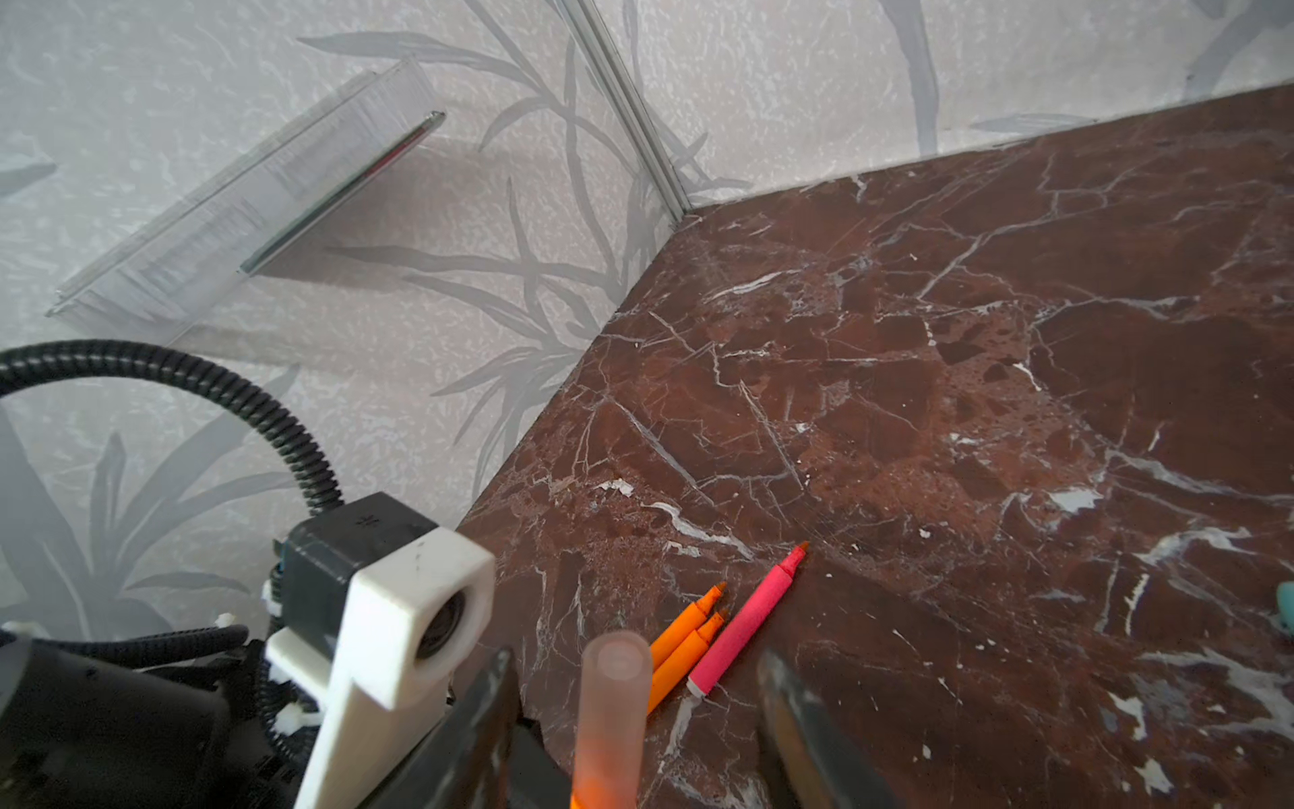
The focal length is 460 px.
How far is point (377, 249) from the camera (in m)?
0.549
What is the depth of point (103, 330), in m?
0.348
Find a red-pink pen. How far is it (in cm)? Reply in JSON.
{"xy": [738, 630], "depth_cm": 30.7}
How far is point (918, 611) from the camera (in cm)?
27.1
